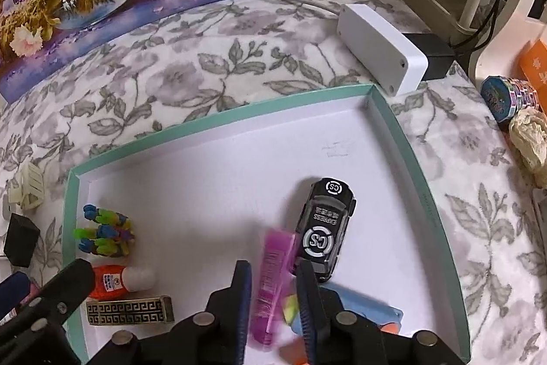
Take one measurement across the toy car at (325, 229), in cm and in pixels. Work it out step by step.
Actual size ~ 3.1 cm
Edges: (298, 220), (344, 236)
Apparent size = sqrt((344 - 298)**2 + (236 - 220)**2) = 49 px
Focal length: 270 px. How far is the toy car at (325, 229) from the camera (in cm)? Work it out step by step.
Distance from the camera = focal length * actual size / apparent size = 270 * 3.1 / 49 = 17.1 cm
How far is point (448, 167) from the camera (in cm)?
19.8
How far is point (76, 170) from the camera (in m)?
0.20
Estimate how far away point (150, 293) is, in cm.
18.5
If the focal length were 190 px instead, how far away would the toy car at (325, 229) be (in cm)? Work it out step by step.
Distance from the camera = focal length * actual size / apparent size = 190 * 3.1 / 49 = 12.0 cm
